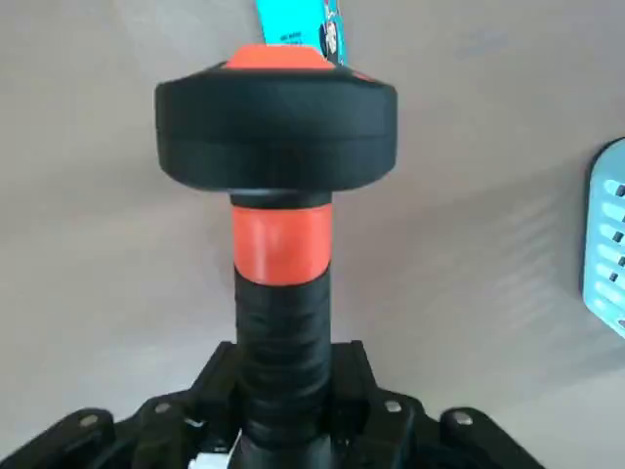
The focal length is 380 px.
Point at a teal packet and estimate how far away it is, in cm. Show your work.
Location: (298, 21)
Endpoints: (263, 33), (344, 33)
Size in pixels = 344 − 263 = 81 px
True size ≈ 5.0 cm
Distance = focal length × true size / size in pixels = 380 × 5.0 / 81 = 23.5 cm
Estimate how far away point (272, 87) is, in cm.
7.0
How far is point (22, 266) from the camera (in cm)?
26.1
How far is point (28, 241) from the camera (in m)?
0.255
